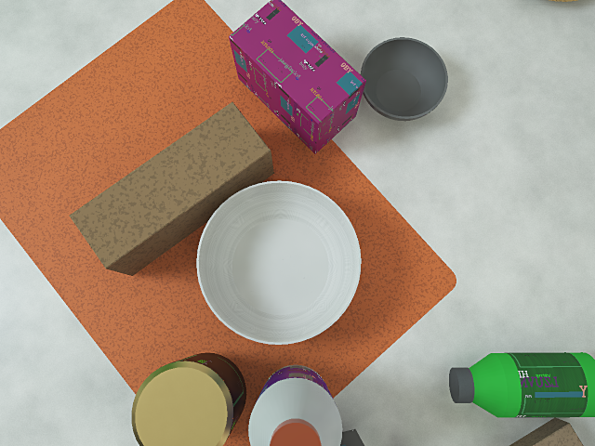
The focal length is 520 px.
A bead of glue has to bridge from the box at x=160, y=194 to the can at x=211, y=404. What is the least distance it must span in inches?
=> approx. 4 inches
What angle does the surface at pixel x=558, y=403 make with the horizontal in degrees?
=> approx. 28 deg
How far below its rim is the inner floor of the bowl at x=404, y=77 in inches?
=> approx. 1 inch
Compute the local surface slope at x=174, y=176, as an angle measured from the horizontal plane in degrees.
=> approx. 0 deg
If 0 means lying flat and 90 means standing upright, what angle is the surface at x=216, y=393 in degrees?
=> approx. 1 deg
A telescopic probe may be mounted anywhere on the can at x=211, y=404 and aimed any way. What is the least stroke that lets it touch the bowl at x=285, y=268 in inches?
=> approx. 1 inch
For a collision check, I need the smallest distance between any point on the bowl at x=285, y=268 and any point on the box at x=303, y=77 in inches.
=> approx. 2 inches
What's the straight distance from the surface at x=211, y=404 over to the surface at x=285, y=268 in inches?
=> approx. 6 inches
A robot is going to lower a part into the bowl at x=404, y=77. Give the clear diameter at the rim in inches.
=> approx. 3 inches
